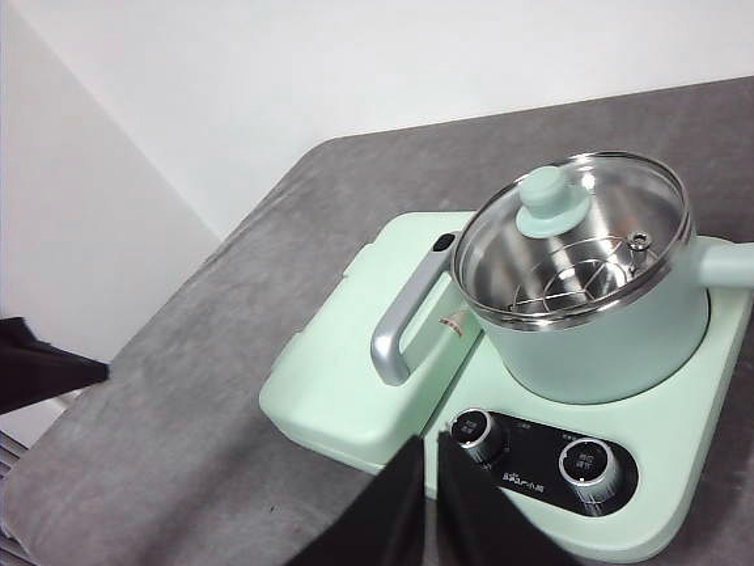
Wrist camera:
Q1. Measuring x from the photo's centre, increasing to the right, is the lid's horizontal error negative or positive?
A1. positive

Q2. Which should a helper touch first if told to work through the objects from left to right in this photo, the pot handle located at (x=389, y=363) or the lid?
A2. the pot handle

